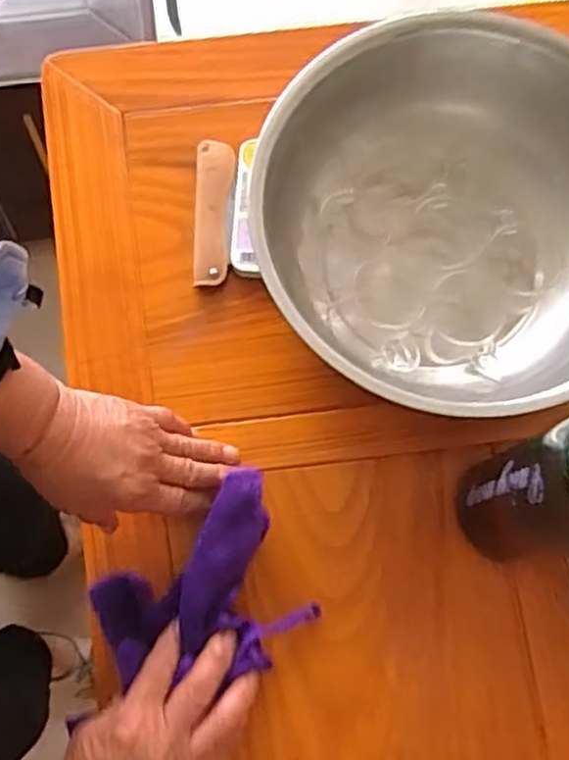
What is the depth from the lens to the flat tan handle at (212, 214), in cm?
56.1
